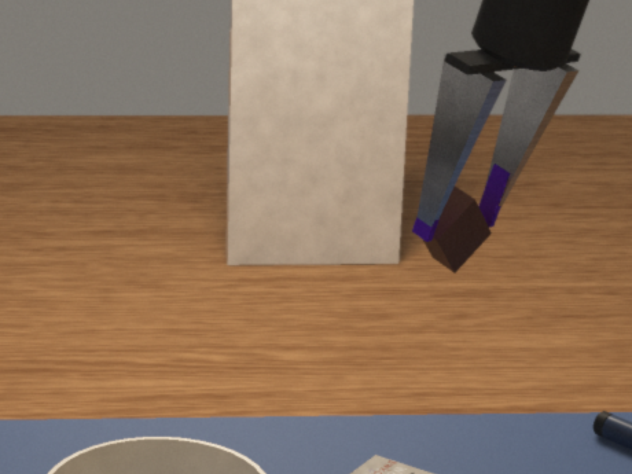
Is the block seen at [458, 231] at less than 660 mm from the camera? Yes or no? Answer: no
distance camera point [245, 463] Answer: 897 mm
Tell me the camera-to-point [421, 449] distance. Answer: 1029 mm
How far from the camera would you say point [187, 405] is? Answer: 2953 mm
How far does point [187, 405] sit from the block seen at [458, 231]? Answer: 2070 mm
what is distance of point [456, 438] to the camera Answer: 1047 mm
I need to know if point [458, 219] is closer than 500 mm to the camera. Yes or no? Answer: no
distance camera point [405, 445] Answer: 1033 mm
